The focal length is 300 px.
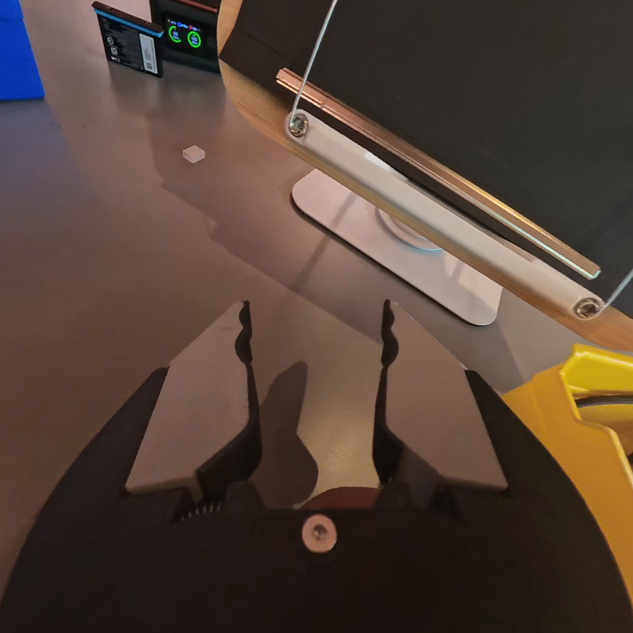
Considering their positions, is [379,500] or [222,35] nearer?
[379,500]

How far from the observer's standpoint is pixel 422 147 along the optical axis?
17.3cm

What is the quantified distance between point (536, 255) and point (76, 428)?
10.31 inches

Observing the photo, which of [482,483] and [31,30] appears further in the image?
[31,30]

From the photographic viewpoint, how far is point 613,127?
15.4cm

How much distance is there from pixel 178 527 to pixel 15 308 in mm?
185

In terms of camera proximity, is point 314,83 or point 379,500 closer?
point 379,500

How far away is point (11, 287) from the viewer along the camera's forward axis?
0.167m

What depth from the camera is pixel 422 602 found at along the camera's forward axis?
0.040 m

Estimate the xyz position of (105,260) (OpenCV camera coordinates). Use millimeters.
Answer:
(-136, -35, 194)

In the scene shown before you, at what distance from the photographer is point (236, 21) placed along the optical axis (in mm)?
177

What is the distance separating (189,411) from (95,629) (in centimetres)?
4.1

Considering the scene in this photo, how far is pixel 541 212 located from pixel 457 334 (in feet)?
0.372

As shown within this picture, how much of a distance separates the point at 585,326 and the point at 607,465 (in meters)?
0.114

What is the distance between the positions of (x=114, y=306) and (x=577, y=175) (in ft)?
0.888

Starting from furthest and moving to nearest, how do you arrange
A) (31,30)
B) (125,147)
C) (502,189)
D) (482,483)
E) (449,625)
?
(31,30) > (125,147) > (502,189) > (482,483) > (449,625)

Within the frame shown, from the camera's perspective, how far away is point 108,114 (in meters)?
0.268

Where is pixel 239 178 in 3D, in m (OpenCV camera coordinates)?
(-0.070, -0.124, 0.277)

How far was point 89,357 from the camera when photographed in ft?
0.525

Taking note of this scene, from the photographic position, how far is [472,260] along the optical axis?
18.0 centimetres

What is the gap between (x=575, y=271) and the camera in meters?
0.173

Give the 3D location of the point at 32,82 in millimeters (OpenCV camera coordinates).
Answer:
(-220, -179, 240)

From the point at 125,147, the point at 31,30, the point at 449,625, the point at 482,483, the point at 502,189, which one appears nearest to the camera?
the point at 449,625
